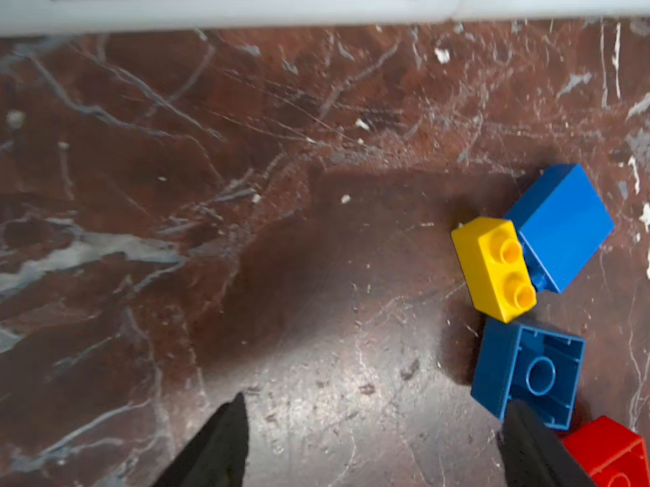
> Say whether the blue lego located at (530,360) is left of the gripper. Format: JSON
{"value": false}
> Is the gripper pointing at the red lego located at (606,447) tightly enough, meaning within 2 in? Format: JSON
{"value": false}
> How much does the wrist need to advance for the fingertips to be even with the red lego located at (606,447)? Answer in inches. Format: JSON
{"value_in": 1.8}
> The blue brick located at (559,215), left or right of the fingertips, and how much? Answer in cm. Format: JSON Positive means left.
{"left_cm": -7.3}
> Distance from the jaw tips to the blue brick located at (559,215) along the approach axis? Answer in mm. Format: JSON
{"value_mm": 80}
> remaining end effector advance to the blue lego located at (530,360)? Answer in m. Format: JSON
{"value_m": 0.048}
